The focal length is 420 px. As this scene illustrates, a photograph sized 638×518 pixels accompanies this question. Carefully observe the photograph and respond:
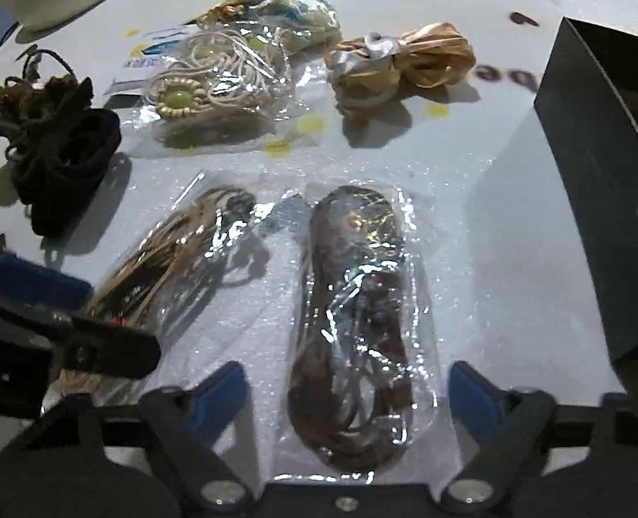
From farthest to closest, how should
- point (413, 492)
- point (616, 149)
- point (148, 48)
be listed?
point (148, 48)
point (616, 149)
point (413, 492)

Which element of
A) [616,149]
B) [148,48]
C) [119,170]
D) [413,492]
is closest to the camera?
[413,492]

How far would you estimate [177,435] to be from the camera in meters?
0.072

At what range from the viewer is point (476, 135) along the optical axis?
0.733 feet

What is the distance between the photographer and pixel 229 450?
14.8 cm

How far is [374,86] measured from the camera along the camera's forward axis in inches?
8.22

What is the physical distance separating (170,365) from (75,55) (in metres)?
0.324

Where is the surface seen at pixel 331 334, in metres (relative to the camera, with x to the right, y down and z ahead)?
(0.004, 0.025, 0.140)

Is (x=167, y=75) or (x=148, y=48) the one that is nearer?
(x=167, y=75)

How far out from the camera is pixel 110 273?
191 mm

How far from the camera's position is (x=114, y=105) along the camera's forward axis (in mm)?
262

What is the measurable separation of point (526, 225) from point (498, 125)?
0.241 ft

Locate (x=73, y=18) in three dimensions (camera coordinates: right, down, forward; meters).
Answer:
(-0.290, -0.278, 0.369)

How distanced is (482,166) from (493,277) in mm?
68

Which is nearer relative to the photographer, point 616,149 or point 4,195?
point 616,149

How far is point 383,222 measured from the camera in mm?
168

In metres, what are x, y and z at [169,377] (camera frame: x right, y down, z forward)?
(-0.064, 0.049, 0.165)

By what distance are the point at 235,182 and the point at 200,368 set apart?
9.9cm

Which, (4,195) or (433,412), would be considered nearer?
(433,412)

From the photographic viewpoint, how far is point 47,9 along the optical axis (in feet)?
1.112

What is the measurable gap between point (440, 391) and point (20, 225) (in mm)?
254

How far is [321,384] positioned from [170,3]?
391 mm

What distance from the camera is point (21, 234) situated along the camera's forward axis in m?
0.212
